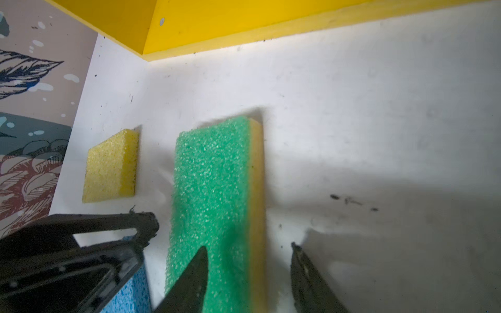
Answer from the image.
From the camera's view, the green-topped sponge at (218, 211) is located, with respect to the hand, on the left.
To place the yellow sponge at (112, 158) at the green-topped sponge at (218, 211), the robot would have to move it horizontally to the right in the image.
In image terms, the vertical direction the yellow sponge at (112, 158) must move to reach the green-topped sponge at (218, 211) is down.
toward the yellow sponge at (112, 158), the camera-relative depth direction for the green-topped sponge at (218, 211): farther
